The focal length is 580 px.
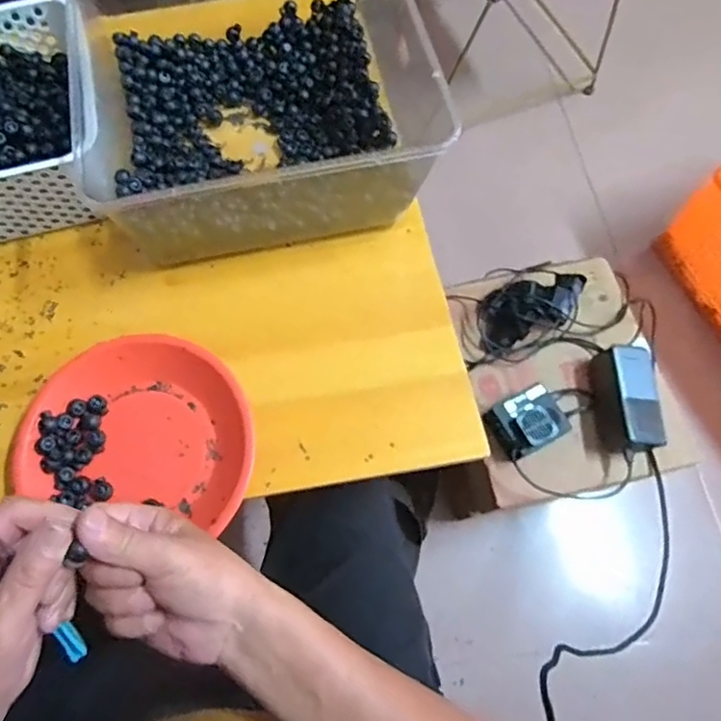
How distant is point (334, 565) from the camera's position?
2.056ft

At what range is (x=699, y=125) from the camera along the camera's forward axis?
6.719ft

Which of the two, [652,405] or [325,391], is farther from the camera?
[652,405]

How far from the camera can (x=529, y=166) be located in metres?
1.283

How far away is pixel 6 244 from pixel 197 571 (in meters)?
0.406

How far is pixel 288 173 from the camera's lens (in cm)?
42.6

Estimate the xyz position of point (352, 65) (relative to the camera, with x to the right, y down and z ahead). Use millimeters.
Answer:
(-9, -311, 594)

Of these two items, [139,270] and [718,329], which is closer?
[139,270]

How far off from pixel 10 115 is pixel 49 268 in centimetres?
15.1

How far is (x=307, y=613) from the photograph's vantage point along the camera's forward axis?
376mm

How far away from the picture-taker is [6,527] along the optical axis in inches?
12.55

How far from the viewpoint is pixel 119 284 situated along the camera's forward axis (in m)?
0.541

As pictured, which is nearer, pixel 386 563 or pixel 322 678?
pixel 322 678

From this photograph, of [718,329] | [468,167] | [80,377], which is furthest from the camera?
[468,167]

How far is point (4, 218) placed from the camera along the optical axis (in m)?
0.504

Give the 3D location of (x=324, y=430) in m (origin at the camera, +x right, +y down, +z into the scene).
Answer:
(-0.033, 0.061, 0.513)

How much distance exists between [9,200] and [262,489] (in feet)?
1.121

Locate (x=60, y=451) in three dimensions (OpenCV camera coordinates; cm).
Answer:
(-25.3, 7.7, 46.8)

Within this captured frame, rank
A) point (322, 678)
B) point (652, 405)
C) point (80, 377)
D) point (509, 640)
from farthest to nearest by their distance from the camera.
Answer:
1. point (509, 640)
2. point (652, 405)
3. point (80, 377)
4. point (322, 678)

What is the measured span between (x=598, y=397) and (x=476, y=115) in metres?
0.740

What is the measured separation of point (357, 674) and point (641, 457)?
1.882 feet

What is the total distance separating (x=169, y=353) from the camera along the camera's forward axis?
1.651ft

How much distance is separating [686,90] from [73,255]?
86.23 inches
